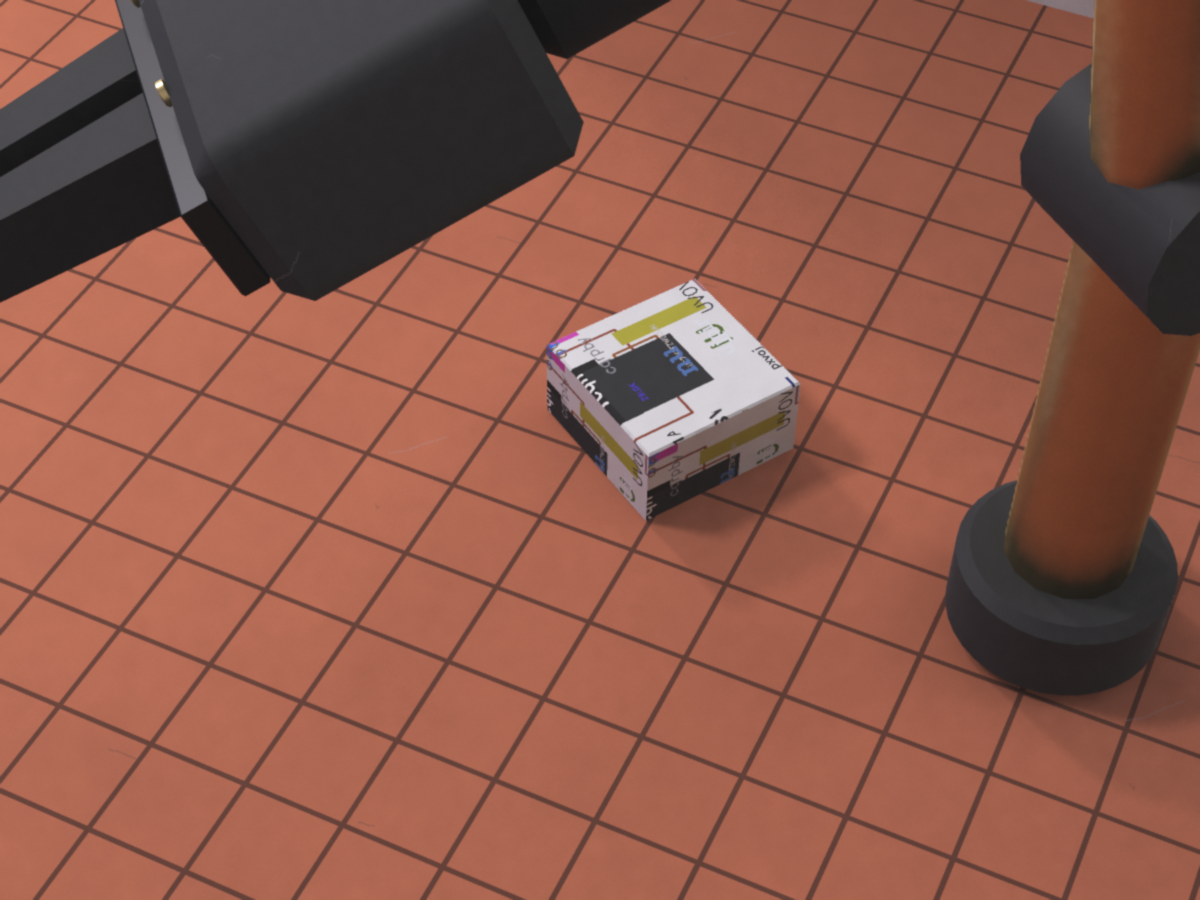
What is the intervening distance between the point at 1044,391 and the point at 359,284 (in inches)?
11.83

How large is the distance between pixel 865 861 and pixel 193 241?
1.224 feet

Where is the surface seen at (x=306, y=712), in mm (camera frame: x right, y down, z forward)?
(-95, 85, 689)

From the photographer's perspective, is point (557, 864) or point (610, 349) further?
point (610, 349)

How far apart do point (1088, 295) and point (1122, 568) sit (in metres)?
0.117

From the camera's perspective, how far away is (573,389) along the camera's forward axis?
75.3 centimetres

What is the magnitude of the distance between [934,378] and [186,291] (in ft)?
0.949

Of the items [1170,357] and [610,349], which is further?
[610,349]

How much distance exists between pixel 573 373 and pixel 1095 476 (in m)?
0.196

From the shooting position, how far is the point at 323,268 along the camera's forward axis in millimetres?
371

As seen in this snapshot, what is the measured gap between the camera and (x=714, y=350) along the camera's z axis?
756 millimetres

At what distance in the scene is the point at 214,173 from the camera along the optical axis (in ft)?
1.157

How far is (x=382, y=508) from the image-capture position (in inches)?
29.50

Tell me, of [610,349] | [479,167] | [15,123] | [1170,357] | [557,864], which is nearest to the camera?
[479,167]

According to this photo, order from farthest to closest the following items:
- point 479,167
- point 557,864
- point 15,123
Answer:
point 557,864 > point 15,123 > point 479,167

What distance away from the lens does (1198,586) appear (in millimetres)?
729

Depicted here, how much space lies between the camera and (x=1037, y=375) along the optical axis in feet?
2.619

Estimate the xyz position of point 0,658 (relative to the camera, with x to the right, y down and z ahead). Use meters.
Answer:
(-0.198, 0.069, 0.702)

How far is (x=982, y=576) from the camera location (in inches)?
27.01

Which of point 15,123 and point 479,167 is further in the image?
point 15,123

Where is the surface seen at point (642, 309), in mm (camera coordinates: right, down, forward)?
(15, -51, 770)

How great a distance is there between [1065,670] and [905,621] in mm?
59

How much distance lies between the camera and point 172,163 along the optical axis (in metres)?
0.368
